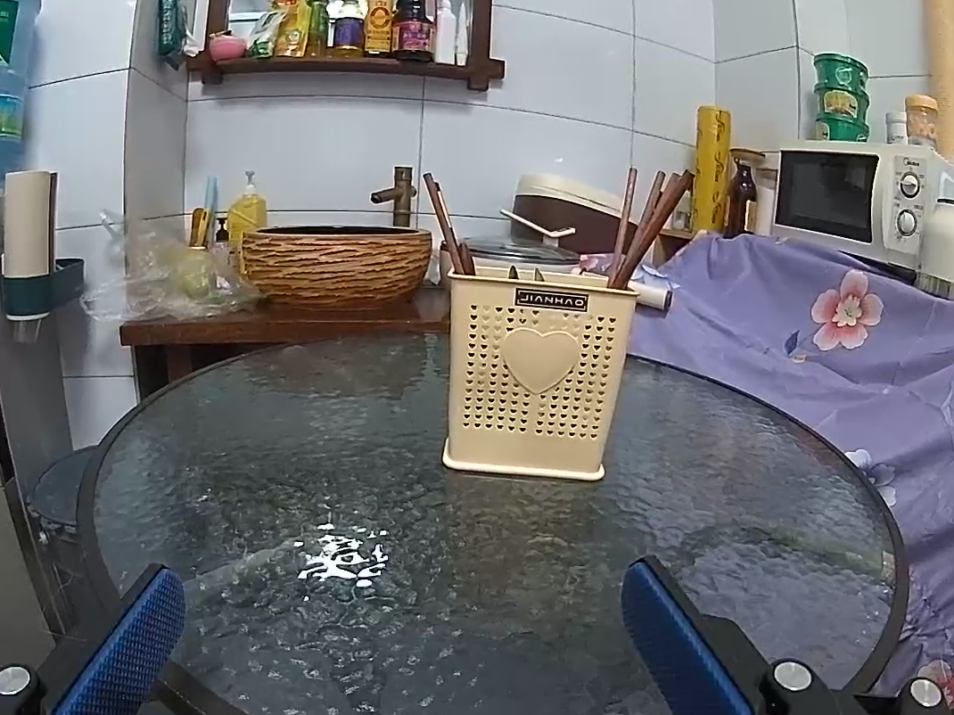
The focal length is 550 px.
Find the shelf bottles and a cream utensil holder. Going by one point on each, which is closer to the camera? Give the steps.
Shelf bottles: at (374, 18), depth ≈ 105.2 cm
Cream utensil holder: at (535, 388), depth ≈ 40.4 cm
Comparison: 40.4 < 105.2
Closer to the camera: cream utensil holder
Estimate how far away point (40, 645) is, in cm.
84.3
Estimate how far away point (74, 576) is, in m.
0.808
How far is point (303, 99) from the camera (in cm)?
118.3
